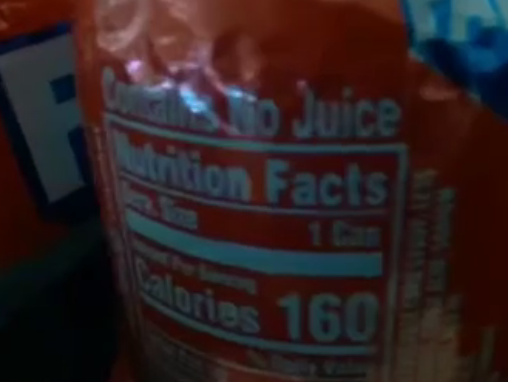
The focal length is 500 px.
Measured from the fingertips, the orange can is 5.7 centimeters away.
